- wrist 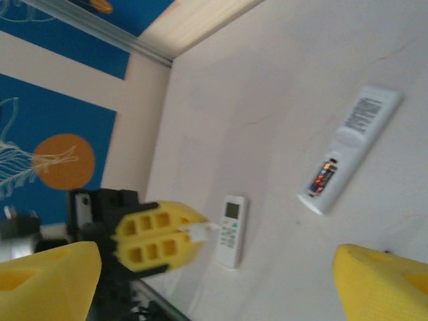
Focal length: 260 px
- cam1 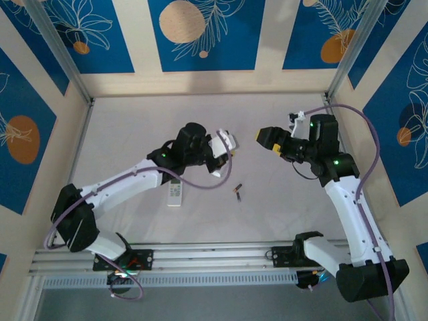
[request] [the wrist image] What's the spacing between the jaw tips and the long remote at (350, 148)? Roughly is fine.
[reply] 31 centimeters
